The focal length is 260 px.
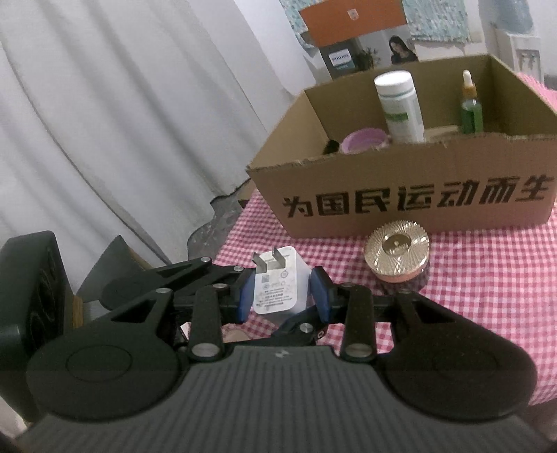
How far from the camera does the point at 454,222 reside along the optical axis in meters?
0.214

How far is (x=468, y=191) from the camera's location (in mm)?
182

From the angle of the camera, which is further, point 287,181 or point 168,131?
point 168,131

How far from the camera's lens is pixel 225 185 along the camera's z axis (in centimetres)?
146.7

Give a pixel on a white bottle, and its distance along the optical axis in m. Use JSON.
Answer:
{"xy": [400, 105], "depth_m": 0.289}

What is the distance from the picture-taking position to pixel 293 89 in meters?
1.523

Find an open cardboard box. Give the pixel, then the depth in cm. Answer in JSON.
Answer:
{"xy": [400, 206], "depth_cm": 22.5}

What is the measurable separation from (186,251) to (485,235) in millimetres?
1280

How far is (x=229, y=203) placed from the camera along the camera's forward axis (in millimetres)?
1444

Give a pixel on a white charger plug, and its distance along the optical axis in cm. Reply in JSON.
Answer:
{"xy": [279, 286], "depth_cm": 13.0}

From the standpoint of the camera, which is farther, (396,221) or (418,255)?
(396,221)

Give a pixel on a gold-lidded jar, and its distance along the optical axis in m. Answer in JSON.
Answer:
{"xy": [397, 254], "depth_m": 0.195}

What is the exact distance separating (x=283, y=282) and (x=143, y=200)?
1.149 m

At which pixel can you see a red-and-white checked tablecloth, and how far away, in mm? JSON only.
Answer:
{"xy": [487, 279], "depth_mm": 172}

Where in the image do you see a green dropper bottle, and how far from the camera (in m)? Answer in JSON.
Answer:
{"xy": [472, 105], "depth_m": 0.258}

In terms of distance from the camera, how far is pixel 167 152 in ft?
3.898

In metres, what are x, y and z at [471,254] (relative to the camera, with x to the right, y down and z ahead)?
(0.180, 0.038, 0.197)

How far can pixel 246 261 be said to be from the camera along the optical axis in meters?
0.341

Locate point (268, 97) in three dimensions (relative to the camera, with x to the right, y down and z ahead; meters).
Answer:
(-0.083, -0.725, 1.505)

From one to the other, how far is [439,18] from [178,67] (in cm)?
167.0

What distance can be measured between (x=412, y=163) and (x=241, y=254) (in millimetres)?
253

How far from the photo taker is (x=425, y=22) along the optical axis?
1180 mm
